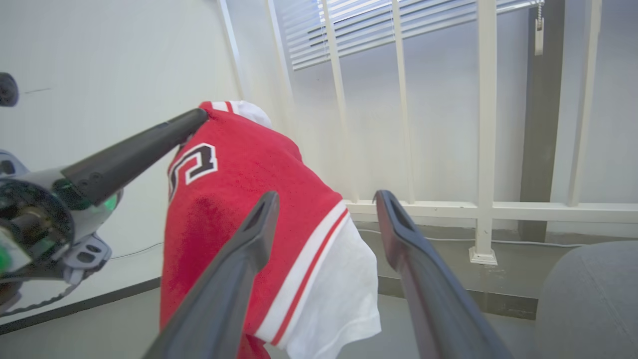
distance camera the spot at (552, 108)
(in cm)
~68.4 centimetres
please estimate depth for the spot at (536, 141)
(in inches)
~28.7 inches
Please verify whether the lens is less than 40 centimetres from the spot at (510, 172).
nope
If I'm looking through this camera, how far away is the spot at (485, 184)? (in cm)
~66.4 centimetres
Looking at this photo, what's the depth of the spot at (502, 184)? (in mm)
~863 millimetres
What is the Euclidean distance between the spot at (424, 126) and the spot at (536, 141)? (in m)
~0.337 metres
